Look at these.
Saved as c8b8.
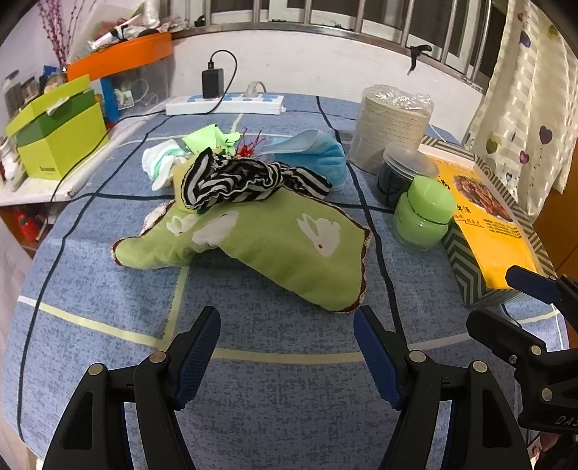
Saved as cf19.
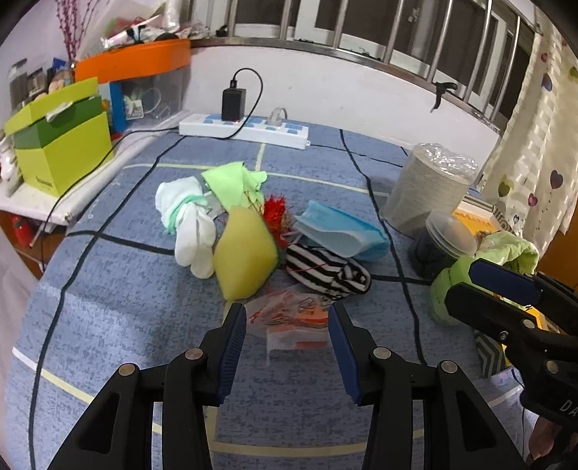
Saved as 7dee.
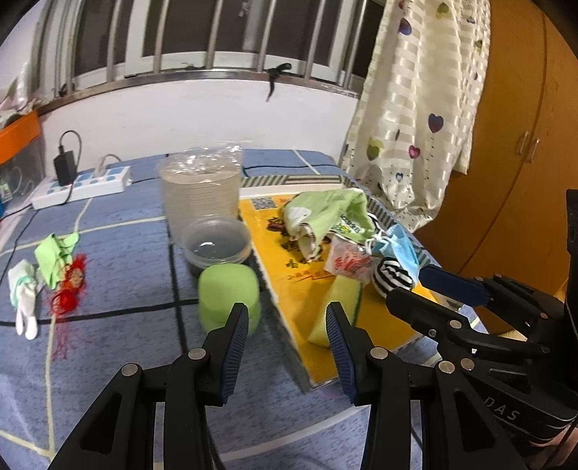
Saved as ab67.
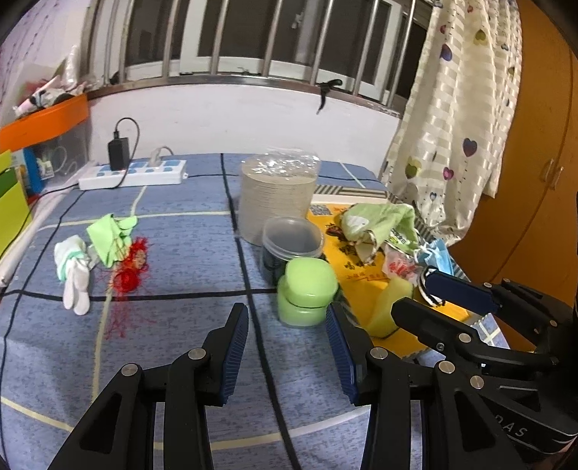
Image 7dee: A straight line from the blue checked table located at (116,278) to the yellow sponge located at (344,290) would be 25.6 cm long.
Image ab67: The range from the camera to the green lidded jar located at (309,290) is 19.8 cm.
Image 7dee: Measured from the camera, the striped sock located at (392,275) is 23.5 cm away.
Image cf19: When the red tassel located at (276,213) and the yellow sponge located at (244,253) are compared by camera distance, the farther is the red tassel.
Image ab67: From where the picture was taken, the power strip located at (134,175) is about 38.9 cm away.
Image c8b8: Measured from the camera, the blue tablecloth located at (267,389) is 12.0 cm away.
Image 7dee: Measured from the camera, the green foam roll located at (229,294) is 17.2 cm away.
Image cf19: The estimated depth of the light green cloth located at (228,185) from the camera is 26.4 cm.
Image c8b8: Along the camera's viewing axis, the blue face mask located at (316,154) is 23.2 cm out.
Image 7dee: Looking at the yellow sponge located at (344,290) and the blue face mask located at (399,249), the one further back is the blue face mask.
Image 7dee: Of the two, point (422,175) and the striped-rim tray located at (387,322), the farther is point (422,175).
